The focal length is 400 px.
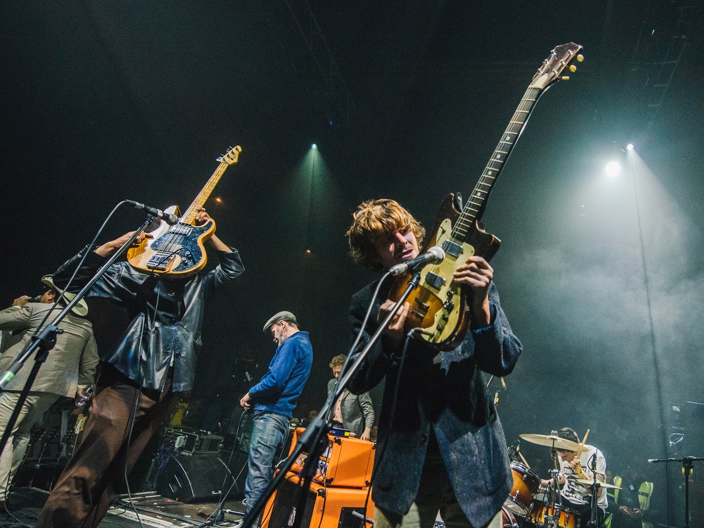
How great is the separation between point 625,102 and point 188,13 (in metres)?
8.41

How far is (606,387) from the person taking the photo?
35.0 feet

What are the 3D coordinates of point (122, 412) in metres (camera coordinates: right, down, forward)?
(-1.30, 0.84, 2.27)

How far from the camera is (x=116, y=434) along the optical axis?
87.1 inches

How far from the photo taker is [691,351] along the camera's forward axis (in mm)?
9753

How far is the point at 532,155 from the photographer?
9756 mm

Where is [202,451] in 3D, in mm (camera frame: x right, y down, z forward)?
(-2408, 3031, 6407)

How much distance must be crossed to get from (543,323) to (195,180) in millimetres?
9775

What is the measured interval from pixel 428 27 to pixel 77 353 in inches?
306

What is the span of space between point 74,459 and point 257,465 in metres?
2.33

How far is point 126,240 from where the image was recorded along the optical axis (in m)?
2.43

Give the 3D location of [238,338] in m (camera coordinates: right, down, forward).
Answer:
(-2.77, 1.85, 9.80)

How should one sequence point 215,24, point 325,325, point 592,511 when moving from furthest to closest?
point 325,325
point 215,24
point 592,511

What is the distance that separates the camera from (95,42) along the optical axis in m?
5.64

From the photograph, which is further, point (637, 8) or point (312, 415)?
point (312, 415)

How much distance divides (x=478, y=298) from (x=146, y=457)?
6267mm

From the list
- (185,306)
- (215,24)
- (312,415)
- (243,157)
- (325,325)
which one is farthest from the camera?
(325,325)

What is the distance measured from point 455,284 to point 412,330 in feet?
0.73

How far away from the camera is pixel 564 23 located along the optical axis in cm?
736

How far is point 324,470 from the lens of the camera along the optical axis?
307 cm

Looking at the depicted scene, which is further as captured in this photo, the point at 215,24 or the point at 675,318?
the point at 675,318

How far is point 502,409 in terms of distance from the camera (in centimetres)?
1115

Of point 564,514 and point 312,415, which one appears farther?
point 312,415
